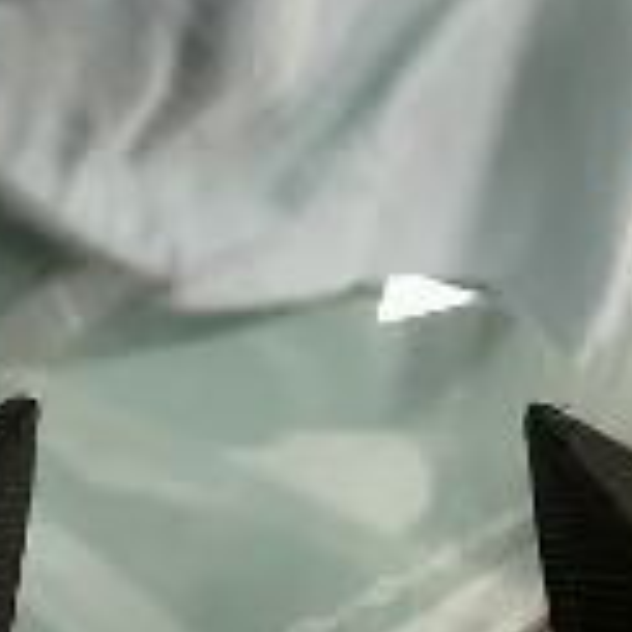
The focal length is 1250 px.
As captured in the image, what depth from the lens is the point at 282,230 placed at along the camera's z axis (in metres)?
0.216

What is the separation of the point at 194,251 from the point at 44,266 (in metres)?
0.033

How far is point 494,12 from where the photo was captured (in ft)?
0.807

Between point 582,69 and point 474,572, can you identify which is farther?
point 474,572

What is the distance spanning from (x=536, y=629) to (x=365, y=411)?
224 mm

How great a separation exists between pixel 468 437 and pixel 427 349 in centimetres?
5.2

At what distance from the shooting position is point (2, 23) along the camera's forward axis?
14.8 centimetres

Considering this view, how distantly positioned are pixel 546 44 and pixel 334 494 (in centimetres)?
10.9

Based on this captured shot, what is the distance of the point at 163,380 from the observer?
20.6 cm

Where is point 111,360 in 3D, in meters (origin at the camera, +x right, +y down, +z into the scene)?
(-0.031, 0.007, 0.192)

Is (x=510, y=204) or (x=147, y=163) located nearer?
(x=147, y=163)

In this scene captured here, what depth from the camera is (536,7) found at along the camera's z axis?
0.849ft

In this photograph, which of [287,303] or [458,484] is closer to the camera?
[287,303]

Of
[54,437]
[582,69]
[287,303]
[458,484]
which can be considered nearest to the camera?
[54,437]

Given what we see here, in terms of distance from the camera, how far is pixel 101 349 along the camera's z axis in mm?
189

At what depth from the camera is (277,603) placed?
10.93 inches

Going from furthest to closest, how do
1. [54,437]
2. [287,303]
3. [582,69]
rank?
1. [582,69]
2. [287,303]
3. [54,437]

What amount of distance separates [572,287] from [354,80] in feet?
0.368

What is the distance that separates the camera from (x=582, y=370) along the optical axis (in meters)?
0.383

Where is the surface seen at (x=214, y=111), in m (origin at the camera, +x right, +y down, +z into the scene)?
(-0.015, -0.031, 0.187)

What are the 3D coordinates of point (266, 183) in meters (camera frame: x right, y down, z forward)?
(-0.008, -0.022, 0.207)

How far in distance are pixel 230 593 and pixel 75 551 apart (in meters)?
0.059

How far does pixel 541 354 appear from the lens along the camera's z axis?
0.347 meters
